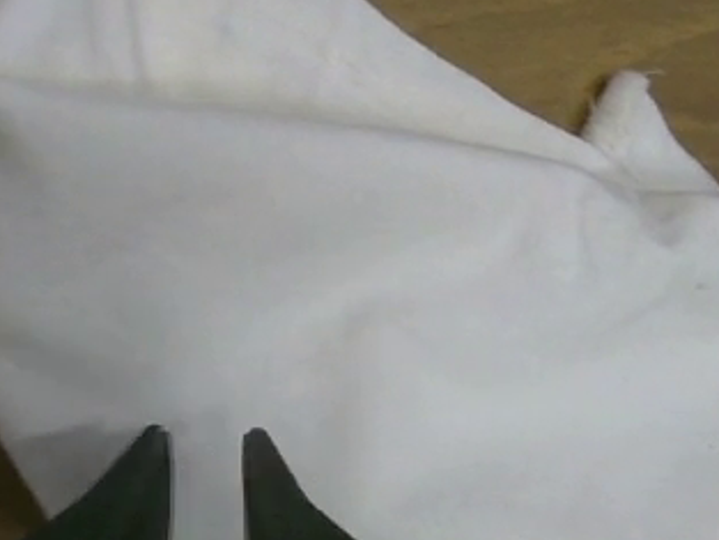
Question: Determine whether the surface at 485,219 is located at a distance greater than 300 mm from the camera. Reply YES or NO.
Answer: NO

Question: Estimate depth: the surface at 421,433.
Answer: The camera is 175 mm from the surface at 421,433.

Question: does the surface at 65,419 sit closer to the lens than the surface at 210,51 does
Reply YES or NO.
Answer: YES

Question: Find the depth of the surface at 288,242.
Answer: 158 mm.

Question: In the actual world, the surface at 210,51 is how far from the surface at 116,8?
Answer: roughly 24 mm

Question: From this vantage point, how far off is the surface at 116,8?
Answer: 150 mm or so.

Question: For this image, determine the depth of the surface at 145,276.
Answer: Roughly 143 mm from the viewpoint.

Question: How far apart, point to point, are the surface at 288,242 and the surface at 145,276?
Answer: Looks like 27 mm.

